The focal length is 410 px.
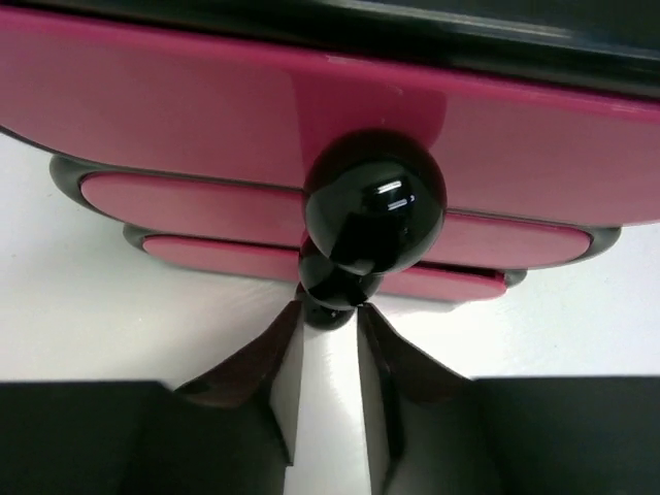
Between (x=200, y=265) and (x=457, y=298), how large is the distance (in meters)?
0.13

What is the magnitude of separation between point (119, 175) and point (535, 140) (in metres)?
0.11

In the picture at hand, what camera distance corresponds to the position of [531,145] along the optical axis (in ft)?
0.27

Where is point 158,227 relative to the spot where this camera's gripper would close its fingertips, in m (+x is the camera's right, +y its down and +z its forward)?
(-0.067, -0.031, 0.008)

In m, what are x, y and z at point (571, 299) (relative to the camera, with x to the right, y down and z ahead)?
(0.145, 0.029, 0.249)

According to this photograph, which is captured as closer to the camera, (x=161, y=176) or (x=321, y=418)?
(x=161, y=176)

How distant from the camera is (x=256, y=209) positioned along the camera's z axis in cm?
13.5

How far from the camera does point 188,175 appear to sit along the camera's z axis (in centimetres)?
11.5

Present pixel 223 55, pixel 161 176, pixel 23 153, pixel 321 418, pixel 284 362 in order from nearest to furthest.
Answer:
pixel 223 55 < pixel 284 362 < pixel 161 176 < pixel 321 418 < pixel 23 153

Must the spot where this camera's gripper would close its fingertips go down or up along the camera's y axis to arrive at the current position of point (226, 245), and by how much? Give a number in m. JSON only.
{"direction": "up", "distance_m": 0.024}

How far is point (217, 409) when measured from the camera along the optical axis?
42mm

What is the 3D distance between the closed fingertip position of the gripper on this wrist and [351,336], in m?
0.08

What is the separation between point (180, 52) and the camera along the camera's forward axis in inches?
2.67

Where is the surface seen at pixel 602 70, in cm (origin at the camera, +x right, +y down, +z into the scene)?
(4.3, -2.9, 6.4)

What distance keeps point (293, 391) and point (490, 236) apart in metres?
0.08

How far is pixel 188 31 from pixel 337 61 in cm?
2.5

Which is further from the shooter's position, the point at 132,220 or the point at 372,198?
the point at 132,220

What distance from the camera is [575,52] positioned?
6.3 centimetres

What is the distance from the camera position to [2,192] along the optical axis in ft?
0.75

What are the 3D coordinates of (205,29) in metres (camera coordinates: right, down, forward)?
(-0.021, -0.036, 0.065)

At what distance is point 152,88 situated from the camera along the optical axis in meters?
0.08

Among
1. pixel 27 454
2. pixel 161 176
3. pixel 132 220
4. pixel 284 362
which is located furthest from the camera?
pixel 132 220

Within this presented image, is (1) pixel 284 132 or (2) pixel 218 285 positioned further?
(2) pixel 218 285

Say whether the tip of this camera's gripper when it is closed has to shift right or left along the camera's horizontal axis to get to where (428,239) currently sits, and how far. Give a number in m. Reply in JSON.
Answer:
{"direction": "right", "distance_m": 0.021}

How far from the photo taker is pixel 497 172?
3.63 inches

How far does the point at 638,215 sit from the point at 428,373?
73 mm

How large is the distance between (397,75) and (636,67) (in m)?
0.04
